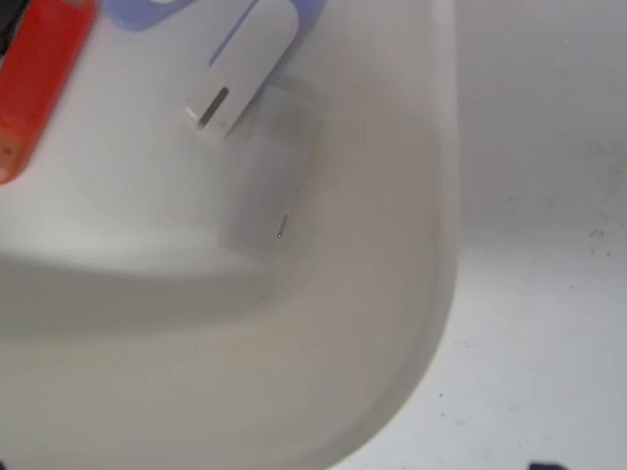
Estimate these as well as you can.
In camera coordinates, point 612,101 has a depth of 20.7cm.
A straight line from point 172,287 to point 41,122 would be 6.4cm long.
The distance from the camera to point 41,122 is 15.3cm.
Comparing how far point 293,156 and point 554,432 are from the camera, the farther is point 554,432.
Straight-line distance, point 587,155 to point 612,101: 2.0cm.
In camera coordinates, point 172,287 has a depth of 17.5cm.
